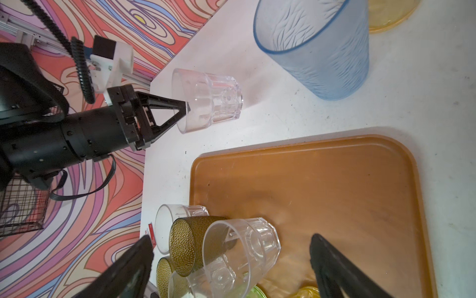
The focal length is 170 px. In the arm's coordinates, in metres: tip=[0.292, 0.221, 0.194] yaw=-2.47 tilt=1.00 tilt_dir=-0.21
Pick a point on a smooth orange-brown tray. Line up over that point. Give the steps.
Smooth orange-brown tray: pixel (339, 188)
Where the gripper would land: (322, 213)
Offset right in the image ≈ 0.024 m
Offset up in the image ≈ 0.029 m
Image right, in the arm's axes = (cos(yaw), sin(yaw)) = (cos(-2.47), sin(-2.47)) = (-0.783, -0.622)
Image up, in the arm's axes = (-sin(yaw), cos(yaw)) = (0.622, -0.783)
Move = offset right × image right + offset up × image up = 0.024 × (-0.783, -0.622) + 0.029 × (0.622, -0.783) = (-0.001, -0.038) m
Target = tip + move = (0.292, 0.221) + (-0.001, -0.038) = (0.291, 0.183) m
Length of the move = √((-0.001)² + (-0.038)²) = 0.038 m
Lined up before the move (within 0.02 m)? 0.038 ≥ 0.02, so no
